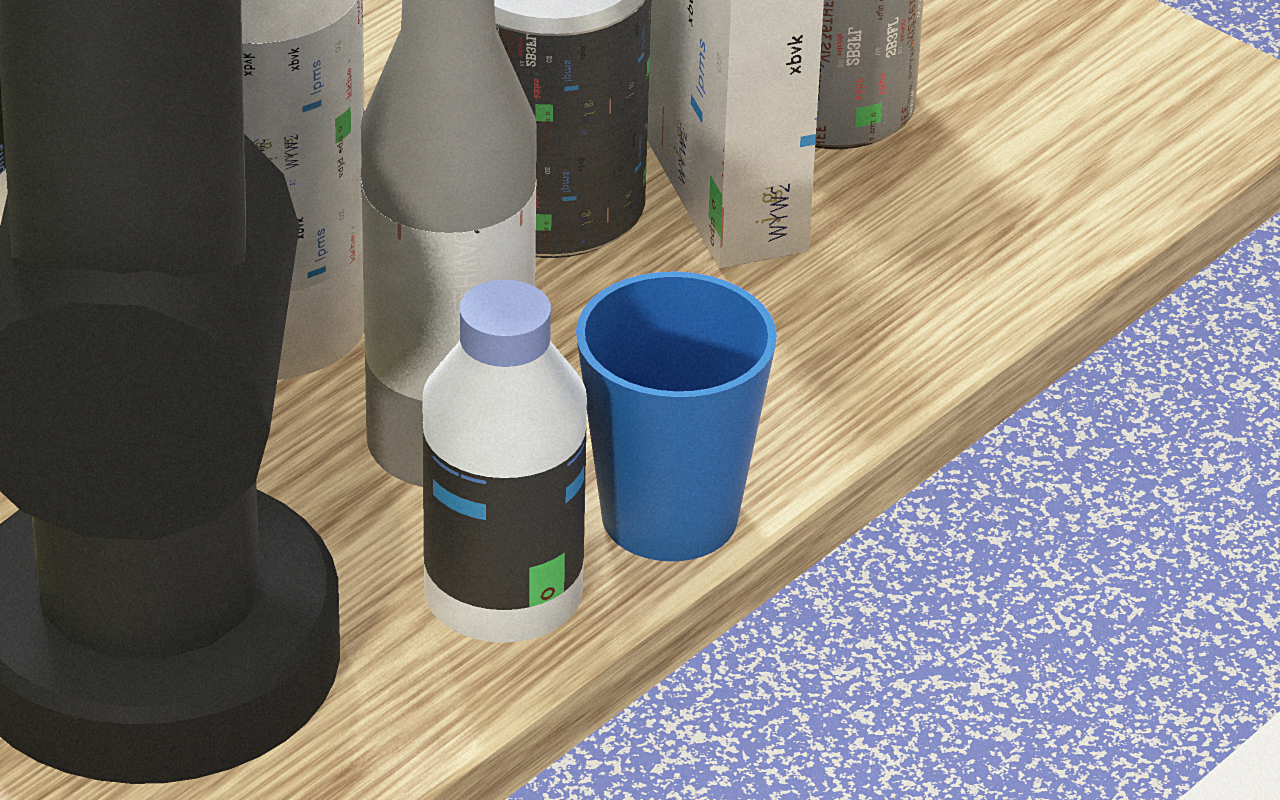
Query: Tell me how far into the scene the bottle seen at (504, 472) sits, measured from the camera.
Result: Looks like 1.53 m.
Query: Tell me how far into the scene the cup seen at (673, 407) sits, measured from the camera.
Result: Looks like 1.55 m.
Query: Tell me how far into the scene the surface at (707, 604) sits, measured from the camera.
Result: Looks like 1.61 m.
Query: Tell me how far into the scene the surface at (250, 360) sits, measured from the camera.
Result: Looks like 1.42 m.
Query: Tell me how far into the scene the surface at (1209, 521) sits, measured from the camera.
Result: Looks like 3.05 m.
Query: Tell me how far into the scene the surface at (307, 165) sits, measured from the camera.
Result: Looks like 1.63 m.
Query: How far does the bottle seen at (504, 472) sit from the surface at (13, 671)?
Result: Around 0.17 m.
